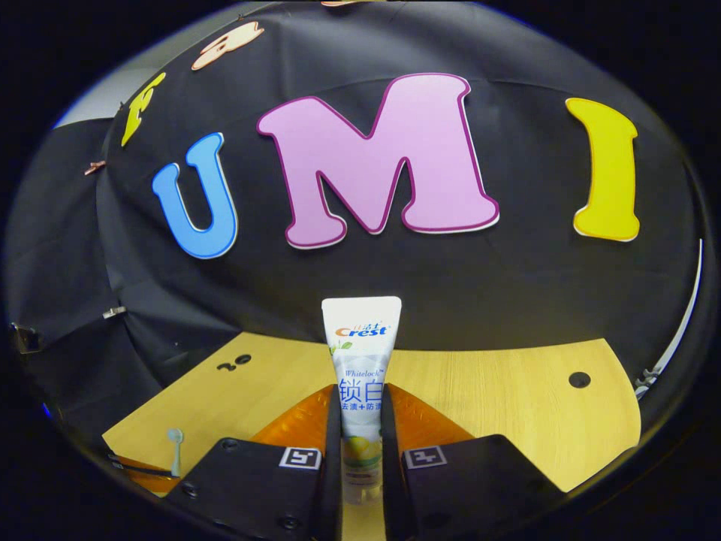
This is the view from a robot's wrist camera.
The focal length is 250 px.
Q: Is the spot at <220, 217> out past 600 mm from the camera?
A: No.
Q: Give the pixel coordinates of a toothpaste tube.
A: <360, 369>
